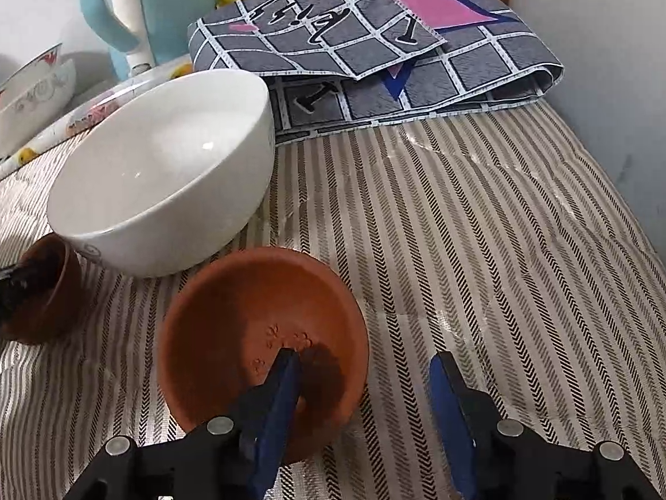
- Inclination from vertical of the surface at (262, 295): 40°
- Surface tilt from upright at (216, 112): 38°
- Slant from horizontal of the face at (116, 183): 56°
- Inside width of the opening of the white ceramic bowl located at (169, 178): 4.6 inches
